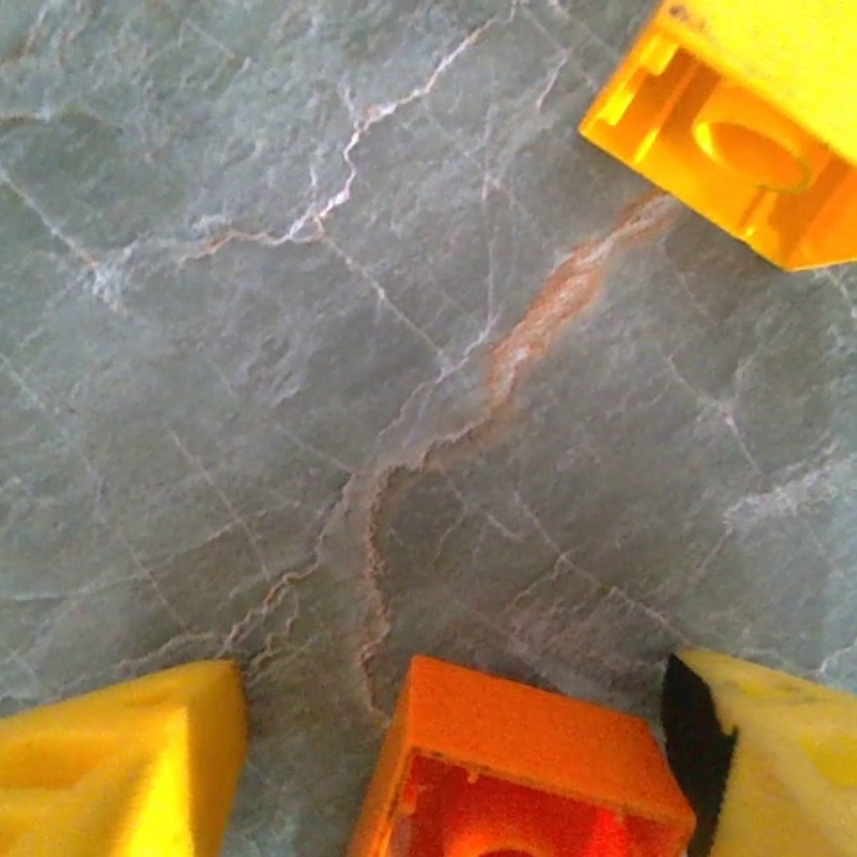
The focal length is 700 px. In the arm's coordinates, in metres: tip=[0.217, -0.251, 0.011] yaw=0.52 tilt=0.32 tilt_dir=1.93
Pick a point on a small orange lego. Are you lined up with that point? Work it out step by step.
Small orange lego: pixel (524, 768)
Where the gripper would land: (451, 690)
Gap right in the image ≈ 0.007 m
Gap up in the image ≈ 0.000 m
Image right, in the arm's axes = (cos(yaw), sin(yaw)) = (cos(0.52), sin(0.52)) = (0.868, 0.497)
Image up, in the arm's axes = (-sin(yaw), cos(yaw)) = (-0.497, 0.868)
Move = gap right × image right + gap up × image up = 0.007 × (0.868, 0.497) + 0.000 × (-0.497, 0.868) = (0.006, 0.003) m
Goal = tip + move = (0.217, -0.251) + (0.006, 0.003) = (0.223, -0.248) m
Length of the move = √(0.006² + 0.003²) = 0.007 m
Lined up (within 0.02 m)? 0.007 < 0.02, so yes
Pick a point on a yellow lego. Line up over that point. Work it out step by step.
Yellow lego: pixel (809, 115)
Where the gripper would land: (451, 690)
Gap right in the image ≈ 0.027 m
Gap up in the image ≈ 0.063 m
Image right, in the arm's axes = (cos(yaw), sin(yaw)) = (cos(0.52), sin(0.52)) = (0.868, 0.497)
Image up, in the arm's axes = (-sin(yaw), cos(yaw)) = (-0.497, 0.868)
Move = gap right × image right + gap up × image up = 0.027 × (0.868, 0.497) + 0.063 × (-0.497, 0.868) = (-0.008, 0.068) m
Goal = tip + move = (0.217, -0.251) + (-0.008, 0.068) = (0.209, -0.183) m
Length of the move = √((-0.008)² + 0.068²) = 0.068 m
Lined up already (within 0.02 m)? 0.068 ≥ 0.02, so no
